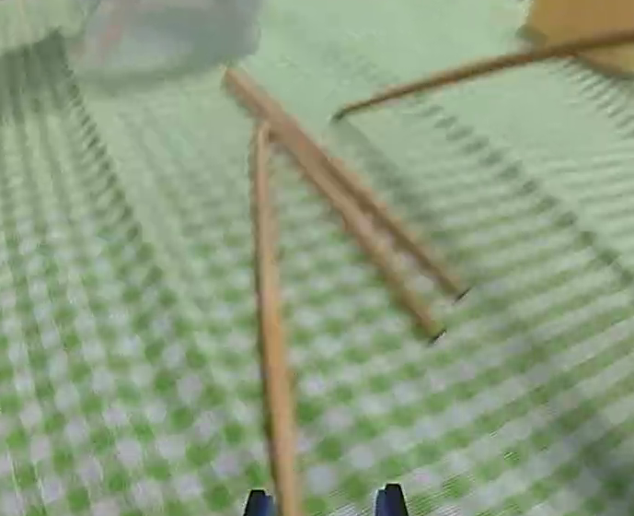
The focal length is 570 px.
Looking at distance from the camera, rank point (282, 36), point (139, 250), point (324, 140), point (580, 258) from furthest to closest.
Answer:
1. point (282, 36)
2. point (324, 140)
3. point (580, 258)
4. point (139, 250)

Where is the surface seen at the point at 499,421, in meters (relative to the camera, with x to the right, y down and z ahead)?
(0.062, 0.054, 0.180)

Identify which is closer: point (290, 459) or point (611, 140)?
point (290, 459)

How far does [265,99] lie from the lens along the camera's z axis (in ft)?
1.124

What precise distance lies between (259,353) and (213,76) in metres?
0.242

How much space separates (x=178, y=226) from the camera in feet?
0.794

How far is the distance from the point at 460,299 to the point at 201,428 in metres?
0.116

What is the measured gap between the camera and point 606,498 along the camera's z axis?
0.159 meters

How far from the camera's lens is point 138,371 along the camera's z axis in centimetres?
18.1

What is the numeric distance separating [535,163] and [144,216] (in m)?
0.228

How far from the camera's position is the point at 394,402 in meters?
0.182

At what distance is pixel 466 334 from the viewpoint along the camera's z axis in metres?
0.209

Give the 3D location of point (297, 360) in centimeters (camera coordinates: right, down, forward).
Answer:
(-0.7, 3.5, 19.1)

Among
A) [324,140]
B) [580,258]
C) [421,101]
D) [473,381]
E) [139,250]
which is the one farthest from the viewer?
[421,101]

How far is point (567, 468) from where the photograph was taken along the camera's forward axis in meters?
0.167

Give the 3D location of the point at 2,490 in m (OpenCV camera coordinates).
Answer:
(-0.096, 0.066, 0.141)

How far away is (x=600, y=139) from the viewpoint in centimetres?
37.9

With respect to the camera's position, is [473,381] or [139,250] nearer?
[473,381]

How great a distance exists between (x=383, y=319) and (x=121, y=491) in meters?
0.113

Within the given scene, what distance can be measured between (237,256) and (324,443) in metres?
0.092

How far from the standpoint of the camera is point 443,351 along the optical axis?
202 millimetres

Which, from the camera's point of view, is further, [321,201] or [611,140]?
[611,140]
